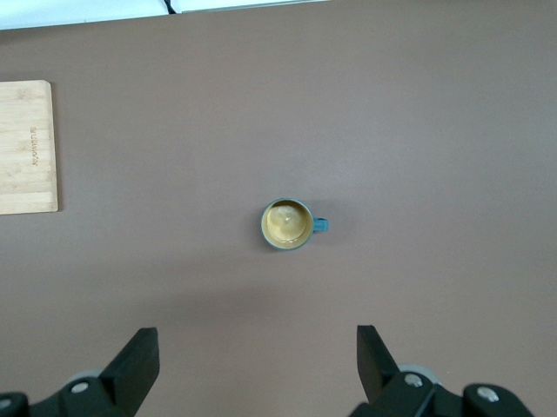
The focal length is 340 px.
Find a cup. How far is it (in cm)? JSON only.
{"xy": [289, 223], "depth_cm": 61.0}
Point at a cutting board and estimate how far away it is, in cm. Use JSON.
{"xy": [28, 160], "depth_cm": 60.6}
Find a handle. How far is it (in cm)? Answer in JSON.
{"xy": [319, 223], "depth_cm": 58.1}
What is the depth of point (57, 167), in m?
0.618
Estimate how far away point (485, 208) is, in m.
0.607
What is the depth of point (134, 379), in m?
0.124
